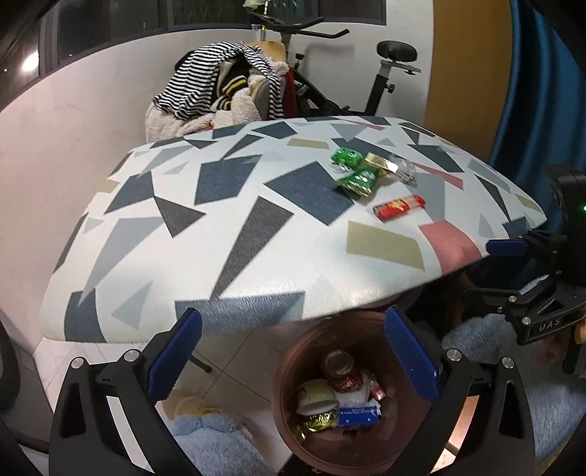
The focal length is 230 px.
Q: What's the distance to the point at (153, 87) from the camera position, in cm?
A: 75.9 centimetres, roughly.
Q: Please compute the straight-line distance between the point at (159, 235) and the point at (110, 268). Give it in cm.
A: I'd say 8.0 centimetres.
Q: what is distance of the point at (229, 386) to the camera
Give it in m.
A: The point at (229, 386) sits about 0.537 metres away.
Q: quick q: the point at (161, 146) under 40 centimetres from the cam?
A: No
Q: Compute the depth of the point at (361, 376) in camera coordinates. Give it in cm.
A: 38.4 centimetres, roughly.
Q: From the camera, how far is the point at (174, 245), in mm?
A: I'd say 237 millimetres.
